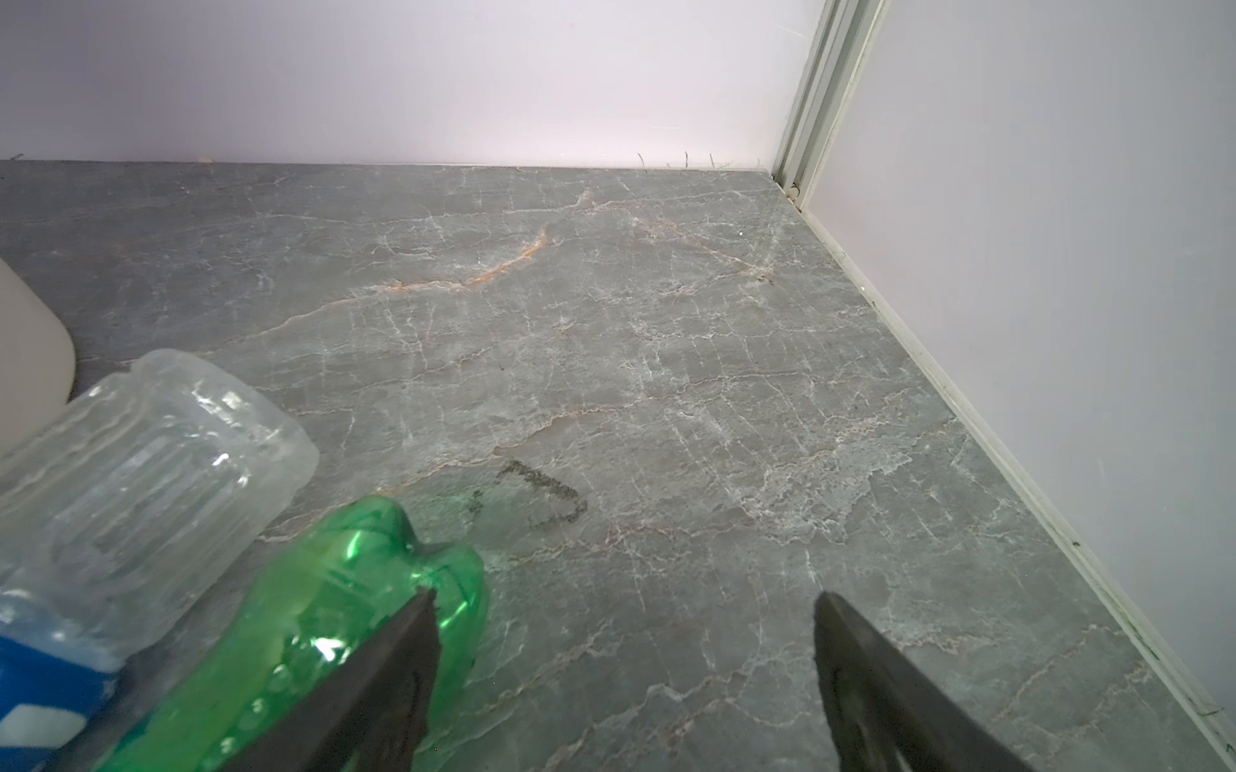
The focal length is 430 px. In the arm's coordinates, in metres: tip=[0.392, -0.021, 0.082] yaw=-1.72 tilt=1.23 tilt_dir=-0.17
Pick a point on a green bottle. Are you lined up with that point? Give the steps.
Green bottle: at (354, 569)
Spot straight below the gripper: (608, 687)
Error right in the image ≈ -0.068 m
Error up in the image ≈ 0.015 m
Image right, in the arm's axes = (cos(yaw), sin(yaw)) = (cos(-1.72), sin(-1.72)) = (-0.149, -0.989)
Image up, in the arm's axes = (-sin(yaw), cos(yaw)) = (0.989, -0.149)
Move = error right * image right + error up * image up = -0.068 * (-0.149, -0.989) + 0.015 * (0.989, -0.149) = (0.025, 0.065) m
Goal = tip + move = (0.392, -0.021) + (0.025, 0.065) = (0.417, 0.044) m
Distance to move = sqrt(0.025^2 + 0.065^2) = 0.070 m
Lined up (within 0.02 m)? 0.070 >= 0.02, so no
